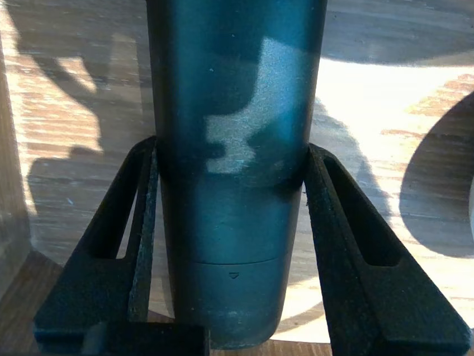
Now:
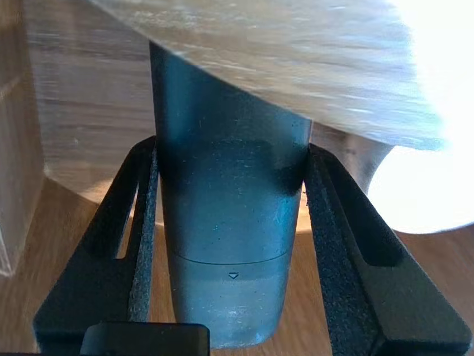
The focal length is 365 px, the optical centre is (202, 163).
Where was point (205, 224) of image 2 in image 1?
moved
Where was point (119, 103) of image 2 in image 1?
[126, 149]
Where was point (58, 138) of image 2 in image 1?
[48, 196]
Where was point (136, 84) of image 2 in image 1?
[148, 122]
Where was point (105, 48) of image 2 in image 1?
[106, 72]
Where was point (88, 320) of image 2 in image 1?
on the gripper
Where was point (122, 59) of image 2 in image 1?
[129, 87]
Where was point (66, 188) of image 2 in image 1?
[59, 265]
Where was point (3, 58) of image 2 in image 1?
out of view
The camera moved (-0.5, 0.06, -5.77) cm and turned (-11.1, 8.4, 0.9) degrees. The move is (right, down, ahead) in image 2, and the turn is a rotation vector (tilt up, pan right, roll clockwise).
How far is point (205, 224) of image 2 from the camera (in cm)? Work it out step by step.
In image 1: it moved, so can't triangulate
Depth ≈ 11.7 cm
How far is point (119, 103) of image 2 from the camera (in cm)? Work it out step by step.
In image 1: (126, 149)
Lens distortion: small
With the camera's turn undone = (126, 149) rotated by (11.1, -8.4, -0.9) degrees = (64, 76)
Parallax in x = 64 - 119 = -55 px
Pixels from centre = 64 - 202 = -138 px
Depth = (focal length · move right - pixels from centre · move ahead) / parallax = (365 · (-0.5) - (-138) · (-5.77)) / (-55) = (-182.5 - 796.26) / (-55) = -978.76 / (-55) = 17.8 cm
